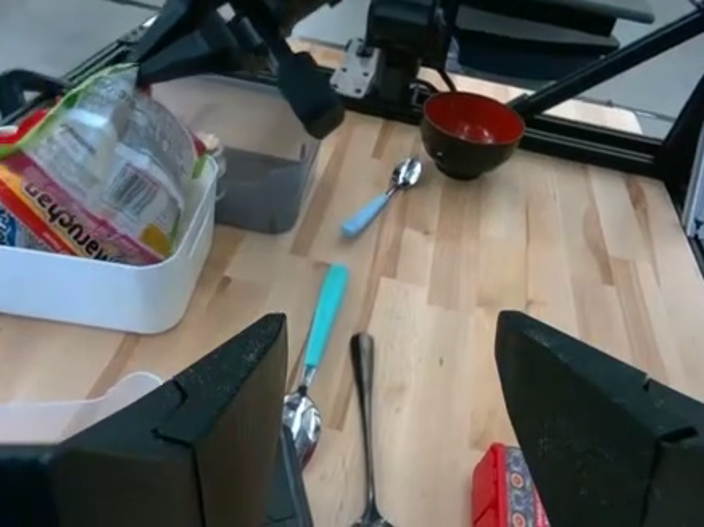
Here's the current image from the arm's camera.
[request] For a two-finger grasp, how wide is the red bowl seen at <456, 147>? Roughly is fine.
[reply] 10 centimeters
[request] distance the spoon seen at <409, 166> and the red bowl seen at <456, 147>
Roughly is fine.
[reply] 6 centimeters
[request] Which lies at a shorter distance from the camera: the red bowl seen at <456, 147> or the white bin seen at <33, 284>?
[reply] The white bin
